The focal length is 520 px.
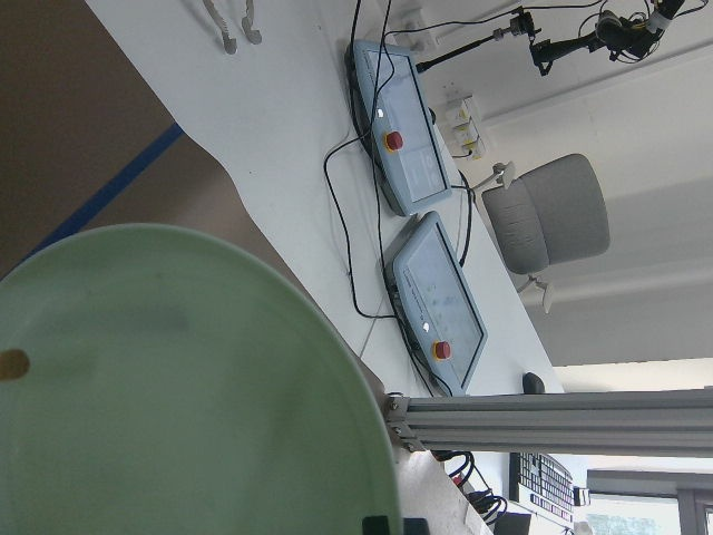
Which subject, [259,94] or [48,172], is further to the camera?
[259,94]

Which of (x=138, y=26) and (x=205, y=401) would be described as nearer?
(x=205, y=401)

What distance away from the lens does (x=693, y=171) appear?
86.92 inches

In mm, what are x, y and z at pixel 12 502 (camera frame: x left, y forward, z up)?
(130, 195, -88)

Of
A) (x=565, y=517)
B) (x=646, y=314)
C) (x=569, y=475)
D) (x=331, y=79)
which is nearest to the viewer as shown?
(x=331, y=79)

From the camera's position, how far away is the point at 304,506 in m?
0.18

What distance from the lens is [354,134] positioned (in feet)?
2.73

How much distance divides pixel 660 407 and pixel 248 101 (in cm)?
54.6

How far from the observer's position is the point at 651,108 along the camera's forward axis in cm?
208.8

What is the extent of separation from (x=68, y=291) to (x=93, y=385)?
0.04m

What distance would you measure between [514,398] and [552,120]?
2040mm

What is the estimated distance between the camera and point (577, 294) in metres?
2.52

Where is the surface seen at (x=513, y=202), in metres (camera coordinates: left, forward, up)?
(-0.618, 2.055, 0.271)

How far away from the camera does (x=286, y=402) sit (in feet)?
0.62

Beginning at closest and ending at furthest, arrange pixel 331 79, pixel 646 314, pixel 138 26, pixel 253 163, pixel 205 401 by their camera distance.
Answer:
pixel 205 401
pixel 138 26
pixel 253 163
pixel 331 79
pixel 646 314

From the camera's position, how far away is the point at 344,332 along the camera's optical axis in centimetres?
73.1

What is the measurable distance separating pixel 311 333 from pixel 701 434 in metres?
0.40

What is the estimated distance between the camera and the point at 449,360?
90.7cm

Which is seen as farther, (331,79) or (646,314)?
(646,314)

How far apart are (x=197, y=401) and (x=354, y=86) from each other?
726 mm

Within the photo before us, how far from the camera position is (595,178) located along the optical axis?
1936 millimetres

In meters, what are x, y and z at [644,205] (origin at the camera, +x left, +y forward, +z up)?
(-1.335, 2.403, 0.302)

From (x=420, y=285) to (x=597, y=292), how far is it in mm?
1907
